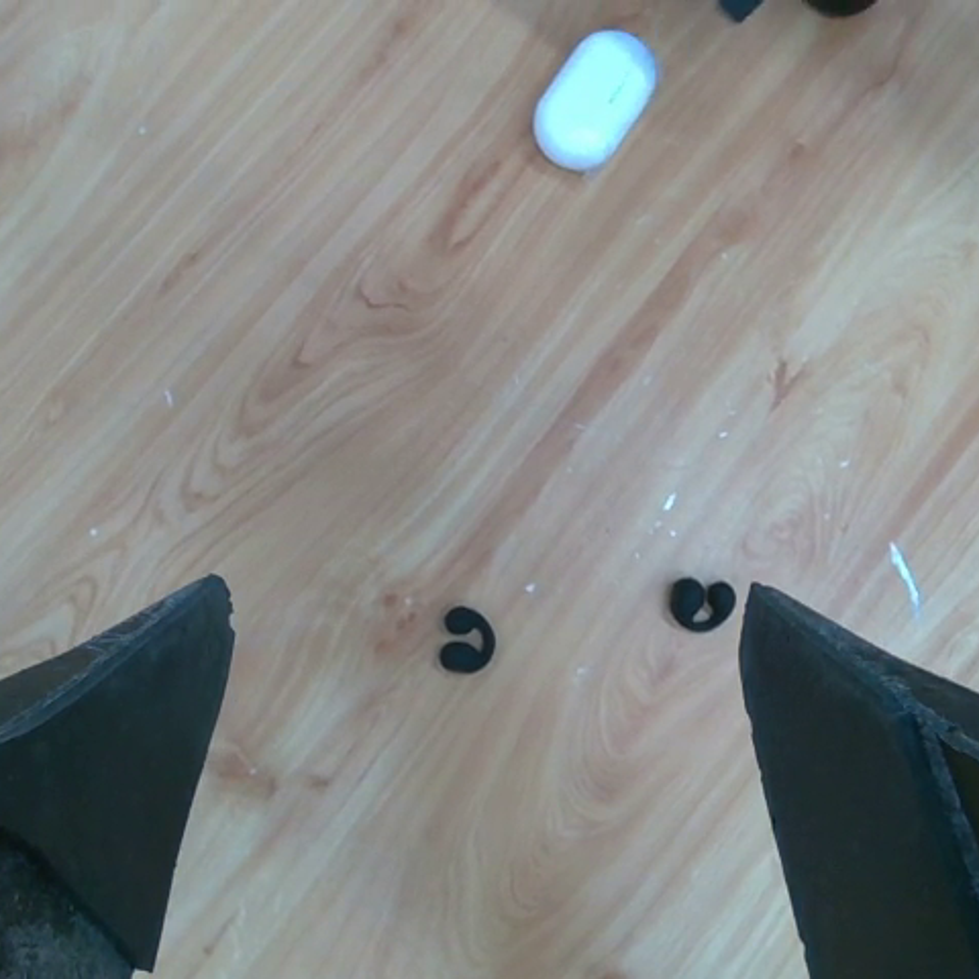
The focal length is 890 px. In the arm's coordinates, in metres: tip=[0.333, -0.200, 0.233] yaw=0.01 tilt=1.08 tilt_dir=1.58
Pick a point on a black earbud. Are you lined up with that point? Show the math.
Black earbud: pixel (466, 657)
Spot straight below the gripper: (485, 642)
Gap right in the image ≈ -0.008 m
Gap up in the image ≈ -0.007 m
Image right, in the arm's axes = (cos(yaw), sin(yaw)) = (cos(0.01), sin(0.01)) = (1.000, 0.010)
Image up, in the arm's axes = (-sin(yaw), cos(yaw)) = (-0.010, 1.000)
Move = gap right · image right + gap up · image up = -0.008 · (1.000, 0.010) + (-0.007) · (-0.010, 1.000) = (-0.008, -0.007) m
New position = tip + move = (0.333, -0.200) + (-0.008, -0.007) = (0.325, -0.207) m
Length of the move = √((-0.008)² + (-0.007)²) = 0.011 m
Lined up (within 0.02 m)? 0.011 < 0.02, so yes
